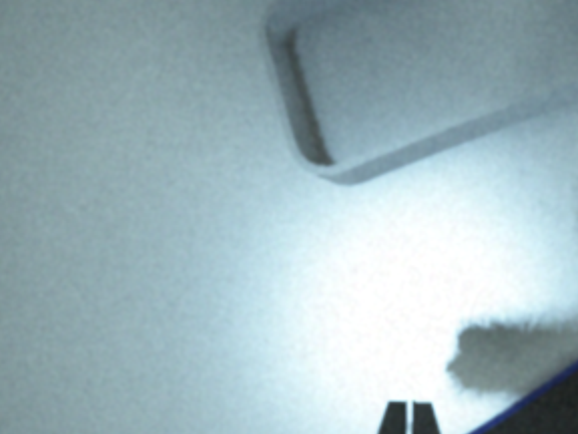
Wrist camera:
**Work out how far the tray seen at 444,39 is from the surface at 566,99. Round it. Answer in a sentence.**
The tray seen at 444,39 and the surface at 566,99 are 6 cm apart.

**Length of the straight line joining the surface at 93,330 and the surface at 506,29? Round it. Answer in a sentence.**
The surface at 506,29 lies at a distance from the surface at 93,330 of about 29 cm.

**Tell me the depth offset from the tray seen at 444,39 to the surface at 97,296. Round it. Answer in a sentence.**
How much farther the surface at 97,296 is than the tray seen at 444,39 from the camera: 9 cm.

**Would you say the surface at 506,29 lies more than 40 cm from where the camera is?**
No

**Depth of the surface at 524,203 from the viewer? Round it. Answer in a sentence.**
The distance from the camera to the surface at 524,203 is 19 cm.

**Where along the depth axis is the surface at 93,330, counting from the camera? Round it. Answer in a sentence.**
From the lens, the surface at 93,330 is about 29 cm away.

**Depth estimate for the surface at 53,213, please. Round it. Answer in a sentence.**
The surface at 53,213 lies at roughly 32 cm from the camera.

